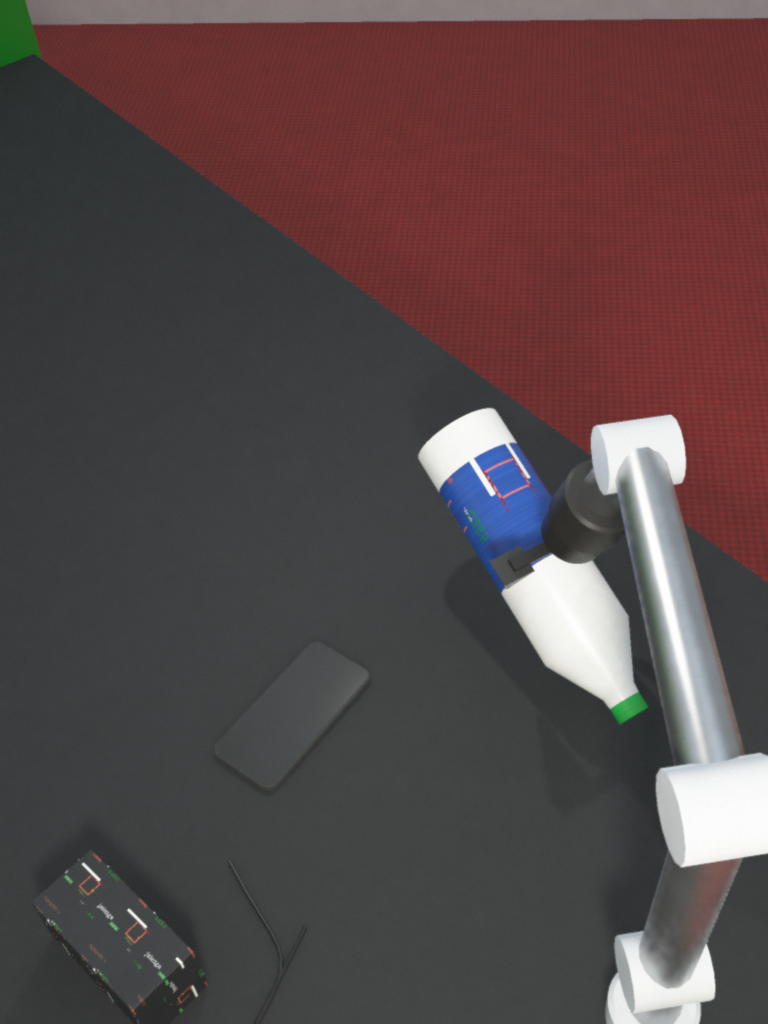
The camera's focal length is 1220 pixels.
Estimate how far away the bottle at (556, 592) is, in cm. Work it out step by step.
Real size ~ 31.3 cm
Endpoints: (451, 423), (633, 716)
Size in pixels = sqrt((633 - 451)**2 + (716 - 423)**2) = 345 px
Distance from the camera = focal length * real size / size in pixels = 1220 * 31.3 / 345 = 110.7 cm
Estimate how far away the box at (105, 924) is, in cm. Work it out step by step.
Real size ~ 14.6 cm
Endpoints: (60, 876), (183, 1009)
Size in pixels = sqrt((183 - 60)**2 + (1009 - 876)**2) = 181 px
Distance from the camera = focal length * real size / size in pixels = 1220 * 14.6 / 181 = 98.4 cm
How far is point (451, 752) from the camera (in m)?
1.13
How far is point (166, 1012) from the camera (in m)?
0.96
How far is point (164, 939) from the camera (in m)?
0.95
